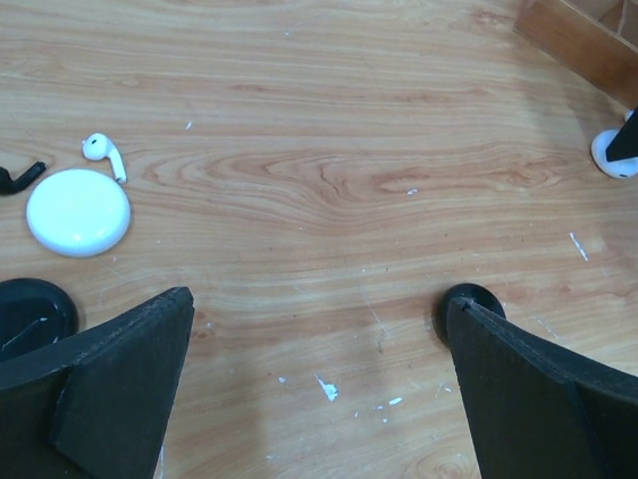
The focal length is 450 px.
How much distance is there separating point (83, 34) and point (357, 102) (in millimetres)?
199

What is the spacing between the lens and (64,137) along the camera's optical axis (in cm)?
26.4

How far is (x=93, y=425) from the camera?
3.45 inches

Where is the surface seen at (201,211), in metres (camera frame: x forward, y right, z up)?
(0.273, -0.072, 0.017)

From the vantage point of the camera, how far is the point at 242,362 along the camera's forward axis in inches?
9.59

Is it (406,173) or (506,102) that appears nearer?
(406,173)

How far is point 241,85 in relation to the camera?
0.323 metres

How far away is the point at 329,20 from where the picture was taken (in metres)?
0.383

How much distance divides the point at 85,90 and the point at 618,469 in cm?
31.8

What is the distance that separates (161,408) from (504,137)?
36.8 centimetres

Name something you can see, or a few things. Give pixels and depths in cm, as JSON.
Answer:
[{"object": "black case", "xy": [15, 319], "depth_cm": 20.0}, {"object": "white earbud", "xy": [102, 152], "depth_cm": 26.0}, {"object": "black earbud", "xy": [8, 178], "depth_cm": 23.5}, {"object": "white case", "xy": [77, 211], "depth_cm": 23.0}]

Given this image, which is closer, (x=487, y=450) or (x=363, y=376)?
(x=487, y=450)

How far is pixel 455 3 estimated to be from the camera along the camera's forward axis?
0.456 metres

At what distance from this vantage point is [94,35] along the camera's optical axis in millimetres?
301

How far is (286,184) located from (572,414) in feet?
0.803

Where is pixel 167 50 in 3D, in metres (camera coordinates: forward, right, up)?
(0.315, -0.107, 0.134)

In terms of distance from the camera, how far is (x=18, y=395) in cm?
6.6

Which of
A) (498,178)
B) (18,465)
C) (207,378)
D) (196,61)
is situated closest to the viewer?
(18,465)
